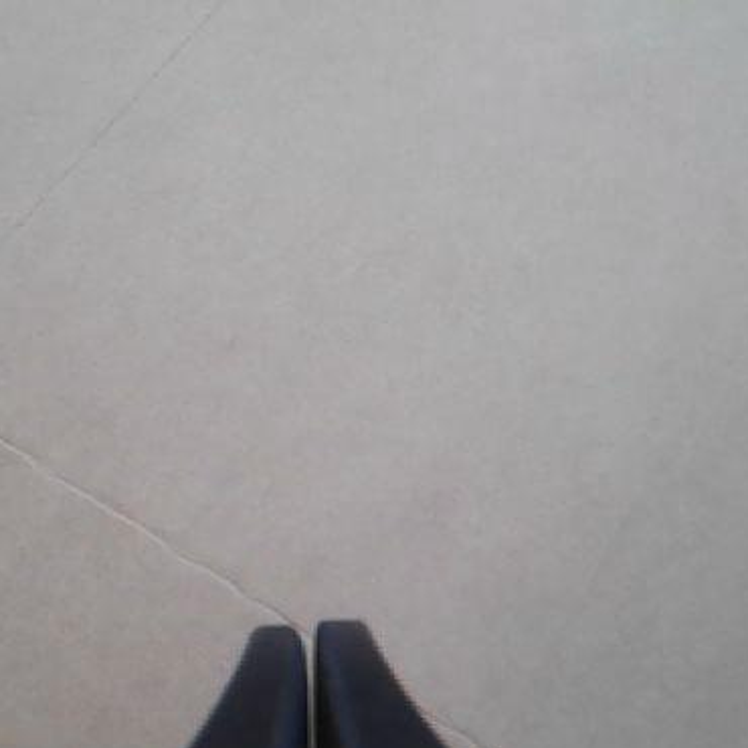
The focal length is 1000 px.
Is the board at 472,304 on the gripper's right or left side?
right
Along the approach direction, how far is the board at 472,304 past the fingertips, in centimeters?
roughly 16.5cm
